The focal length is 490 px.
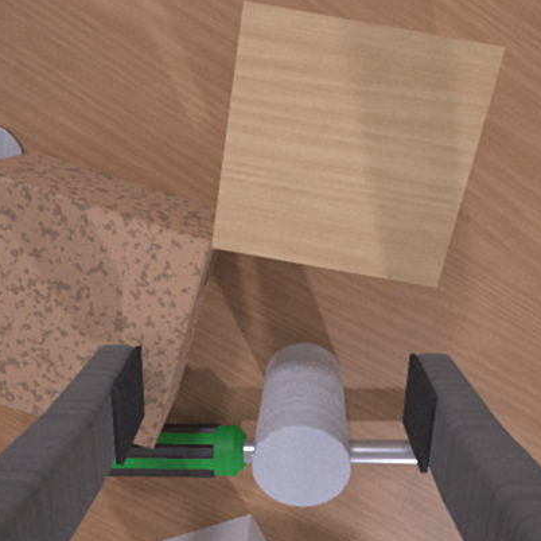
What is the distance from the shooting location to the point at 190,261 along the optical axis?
13.4 cm

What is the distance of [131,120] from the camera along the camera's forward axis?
0.499 ft

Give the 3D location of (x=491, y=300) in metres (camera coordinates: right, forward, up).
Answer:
(0.075, 0.165, -0.010)

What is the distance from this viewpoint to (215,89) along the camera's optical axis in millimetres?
147

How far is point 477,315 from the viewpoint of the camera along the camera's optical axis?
0.549 ft

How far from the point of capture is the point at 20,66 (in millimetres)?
149

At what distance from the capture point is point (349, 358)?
17.7cm

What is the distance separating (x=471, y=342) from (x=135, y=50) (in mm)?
146

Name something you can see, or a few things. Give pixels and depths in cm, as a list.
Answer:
- cylinder (302, 428): 13.6 cm
- box (74, 283): 13.9 cm
- screwdriver (230, 452): 17.7 cm
- cube (350, 143): 10.0 cm

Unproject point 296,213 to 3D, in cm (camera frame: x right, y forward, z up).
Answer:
(0.6, 10.6, 1.3)

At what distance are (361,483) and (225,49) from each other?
16.6cm

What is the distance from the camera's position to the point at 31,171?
140 mm

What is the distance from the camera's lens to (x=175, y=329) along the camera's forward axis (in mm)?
142
